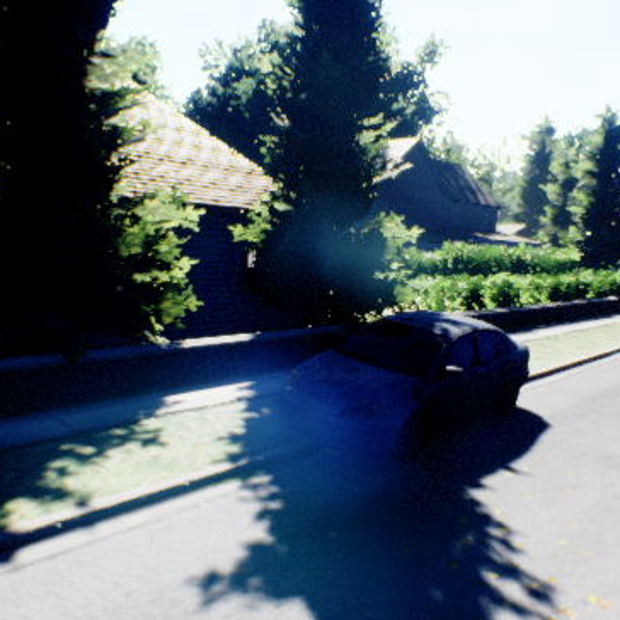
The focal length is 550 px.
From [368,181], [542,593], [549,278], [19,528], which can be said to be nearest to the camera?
[542,593]

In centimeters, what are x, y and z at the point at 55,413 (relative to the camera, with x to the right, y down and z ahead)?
(-368, 151, 802)

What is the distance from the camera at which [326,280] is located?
1307 cm

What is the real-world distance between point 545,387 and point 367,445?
6.36 meters

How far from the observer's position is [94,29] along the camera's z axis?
30.0 ft

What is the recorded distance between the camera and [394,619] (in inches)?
161

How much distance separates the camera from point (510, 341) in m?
9.20

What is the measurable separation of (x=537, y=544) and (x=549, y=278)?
60.6 ft

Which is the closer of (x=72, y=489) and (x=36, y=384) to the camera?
(x=72, y=489)

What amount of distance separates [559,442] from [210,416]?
17.4 feet

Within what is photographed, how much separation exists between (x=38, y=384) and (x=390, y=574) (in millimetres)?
6008

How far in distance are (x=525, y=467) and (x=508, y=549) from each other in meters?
2.14

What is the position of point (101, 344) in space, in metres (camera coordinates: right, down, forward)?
(-4.86, 0.84, 12.95)

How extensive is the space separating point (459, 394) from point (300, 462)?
253 centimetres

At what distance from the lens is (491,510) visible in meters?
5.86

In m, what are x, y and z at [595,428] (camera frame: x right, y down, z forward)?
(4.74, 1.97, 8.80)

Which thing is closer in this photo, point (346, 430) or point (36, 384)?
point (346, 430)

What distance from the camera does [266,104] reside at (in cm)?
5655

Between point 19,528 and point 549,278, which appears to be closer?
point 19,528

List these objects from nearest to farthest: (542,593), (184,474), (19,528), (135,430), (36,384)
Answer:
(542,593), (19,528), (184,474), (135,430), (36,384)

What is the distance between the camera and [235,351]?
1058 centimetres

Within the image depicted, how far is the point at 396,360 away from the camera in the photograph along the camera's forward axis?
25.2ft

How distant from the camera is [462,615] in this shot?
4.14 m
